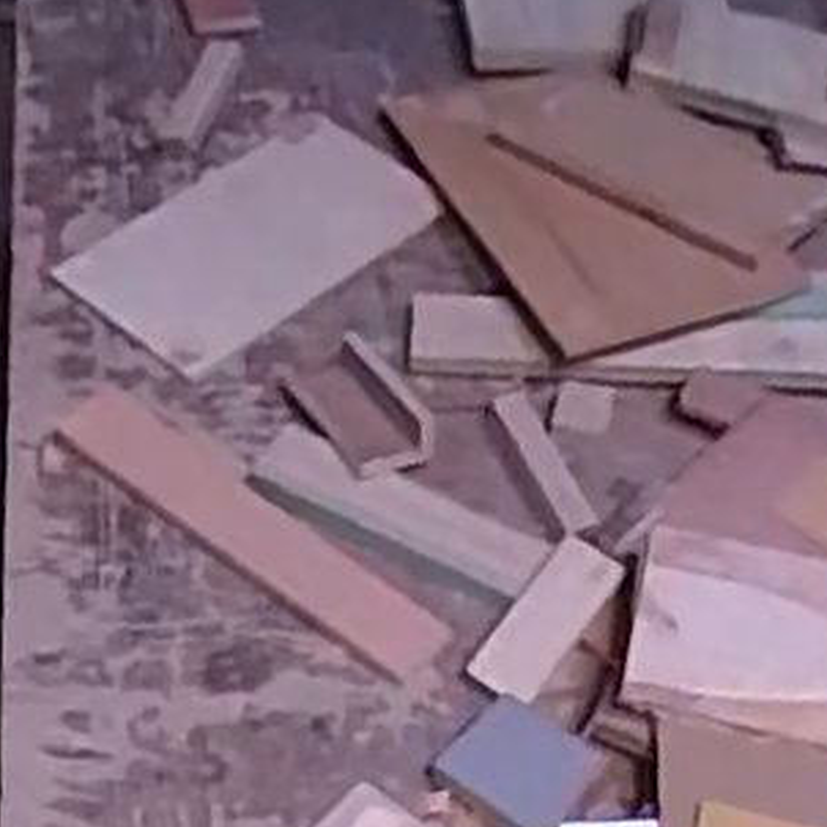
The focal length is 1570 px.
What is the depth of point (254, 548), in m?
0.767
